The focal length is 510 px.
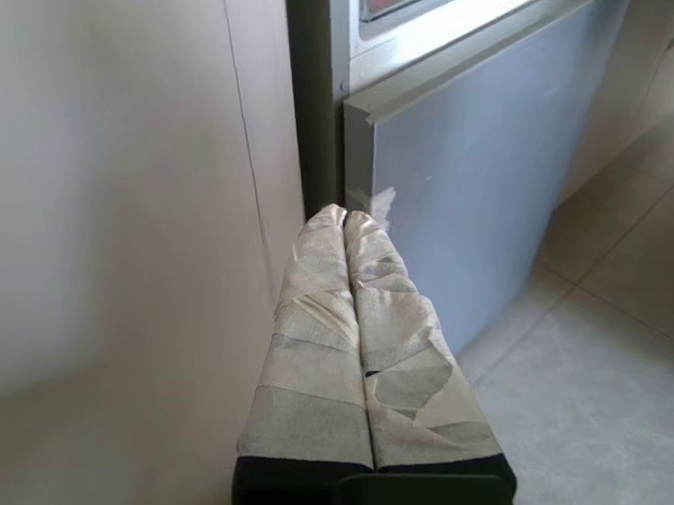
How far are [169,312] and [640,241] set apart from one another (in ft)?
4.475

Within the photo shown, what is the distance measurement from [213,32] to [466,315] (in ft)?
2.686

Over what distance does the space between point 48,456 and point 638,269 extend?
1416 mm

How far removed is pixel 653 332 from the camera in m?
1.281

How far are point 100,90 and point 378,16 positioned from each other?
1.039 ft

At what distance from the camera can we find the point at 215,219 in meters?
0.553

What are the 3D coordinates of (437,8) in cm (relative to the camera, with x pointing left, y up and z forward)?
(-11.7, 29.0, 62.0)

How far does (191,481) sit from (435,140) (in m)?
0.644

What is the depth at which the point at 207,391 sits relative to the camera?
0.712 meters

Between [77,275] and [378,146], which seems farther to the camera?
[378,146]

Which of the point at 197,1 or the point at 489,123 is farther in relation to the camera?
the point at 489,123

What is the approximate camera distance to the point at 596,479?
1.050 metres

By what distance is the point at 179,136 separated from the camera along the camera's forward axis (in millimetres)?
463

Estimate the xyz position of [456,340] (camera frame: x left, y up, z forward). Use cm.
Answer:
(-25.3, -19.0, 113.1)

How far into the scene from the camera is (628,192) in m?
1.613

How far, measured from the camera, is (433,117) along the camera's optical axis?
0.603 meters

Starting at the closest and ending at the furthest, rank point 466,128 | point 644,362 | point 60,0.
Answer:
point 60,0
point 466,128
point 644,362

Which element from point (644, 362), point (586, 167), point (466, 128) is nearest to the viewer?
point (466, 128)

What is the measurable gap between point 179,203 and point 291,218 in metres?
0.175

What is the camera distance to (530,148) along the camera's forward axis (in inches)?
33.93

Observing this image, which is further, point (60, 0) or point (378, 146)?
point (378, 146)

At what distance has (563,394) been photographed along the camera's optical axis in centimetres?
117.4

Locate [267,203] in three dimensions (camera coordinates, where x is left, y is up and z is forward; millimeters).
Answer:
(84, 58, 600)
